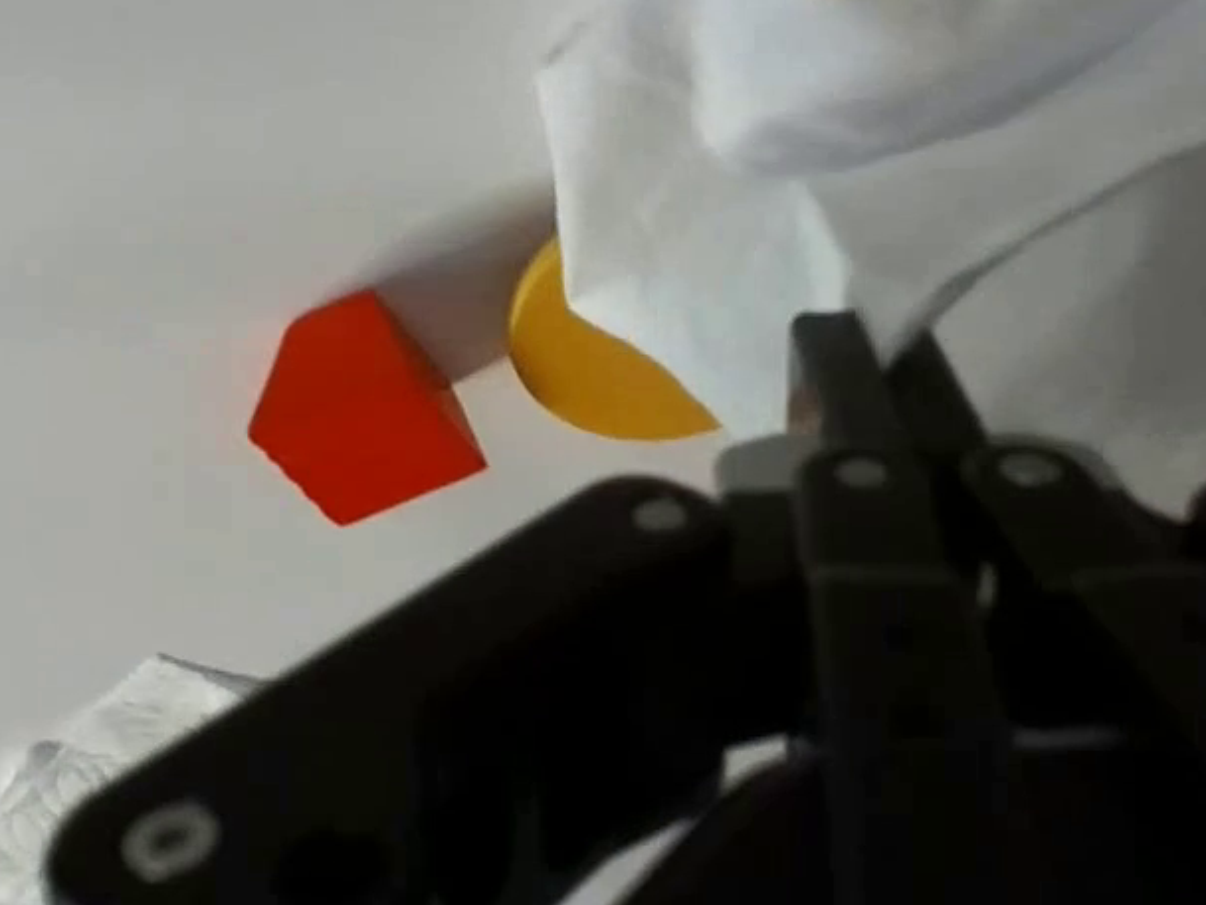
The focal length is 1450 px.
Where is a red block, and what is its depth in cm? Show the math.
Position in the image: (363, 432)
Edges: (303, 318), (396, 504)
Apparent size = √((396 − 303)² + (504 − 318)²) = 208 px
Real size ≈ 4.9 cm
Depth = focal length × real size ÷ apparent size = 1450 × 4.9 ÷ 208 = 34.2 cm
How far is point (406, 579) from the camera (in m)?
0.42
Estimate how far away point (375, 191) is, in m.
0.33
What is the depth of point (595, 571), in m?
0.11
